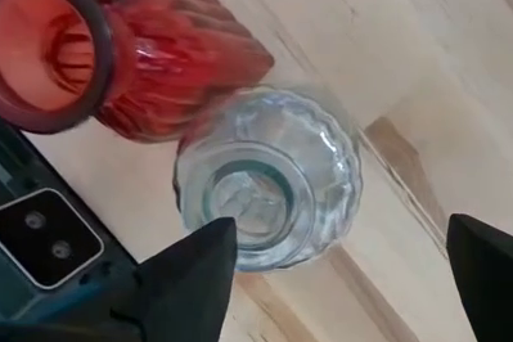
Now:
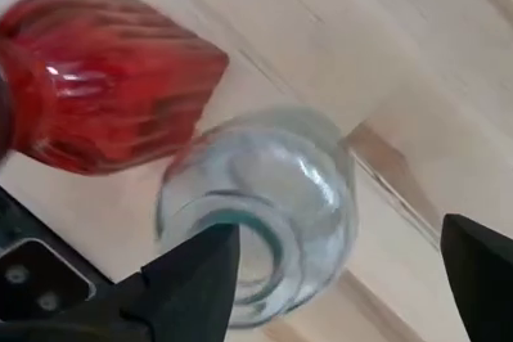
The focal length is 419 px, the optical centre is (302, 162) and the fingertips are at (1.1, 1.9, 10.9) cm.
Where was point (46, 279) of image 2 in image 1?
[61, 230]
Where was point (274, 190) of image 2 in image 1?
[295, 149]
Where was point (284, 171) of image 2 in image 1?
[307, 135]
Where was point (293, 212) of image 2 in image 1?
[309, 173]
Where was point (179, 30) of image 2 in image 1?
[237, 25]
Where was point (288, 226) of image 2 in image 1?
[303, 181]
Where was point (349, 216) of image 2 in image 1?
[355, 192]
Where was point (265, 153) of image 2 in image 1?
[291, 115]
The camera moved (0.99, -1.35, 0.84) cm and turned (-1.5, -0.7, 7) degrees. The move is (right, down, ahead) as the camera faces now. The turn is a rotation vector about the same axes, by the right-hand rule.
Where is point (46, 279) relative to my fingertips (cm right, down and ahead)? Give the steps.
Same point in image 1: (61, 230)
Lens distortion: small
Corrected for the turn = (61, 230) rotated by (1.5, 0.7, -7) degrees = (78, 247)
Parallax in x = 78 - 46 = 32 px
Pixels from centre = 78 - 302 = -224 px
Depth = (focal length * move right - pixels from centre * move ahead) / parallax = (419 * 0.99 - (-224) * 0.84) / 32 = (414.81 - (-188.16)) / 32 = 602.97 / 32 = 18.8 cm
Right of the camera = (x - centre x) * depth / focal length = (46 - 302) * 18.8 / 419 = -11.5 cm
Down from the camera = (y - centre y) * depth / focal length = (279 - 162) * 18.8 / 419 = 5.2 cm
Offset = (right, down, depth) - fingertips = (-11.5, 5.2, 18.8) - (1.1, 1.9, 10.9) = (-12.6, 3.3, 7.9) cm
Would closing now pinch that exact spot? no
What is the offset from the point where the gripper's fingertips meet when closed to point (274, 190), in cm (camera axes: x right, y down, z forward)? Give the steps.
Same point in image 1: (295, 149)
Lens distortion: small
Corrected for the turn = (295, 149) rotated by (1.5, 0.7, -7) degrees = (298, 139)
Parallax in y = 139 - 190 = -51 px
Pixels from centre = 139 - 162 = -23 px
Depth = (focal length * move down - pixels from centre * move ahead) / parallax = (419 * (-1.35) - (-23) * 0.84) / (-51) = (-565.65 - (-19.32)) / (-51) = -546.33 / (-51) = 10.7 cm
Right of the camera = (x - centre x) * depth / focal length = (274 - 302) * 10.7 / 419 = -0.7 cm
Down from the camera = (y - centre y) * depth / focal length = (190 - 162) * 10.7 / 419 = 0.7 cm
Offset = (right, down, depth) - fingertips = (-0.7, 0.7, 10.7) - (1.1, 1.9, 10.9) = (-1.8, -1.2, -0.2) cm
Would closing now pinch that exact spot? maybe
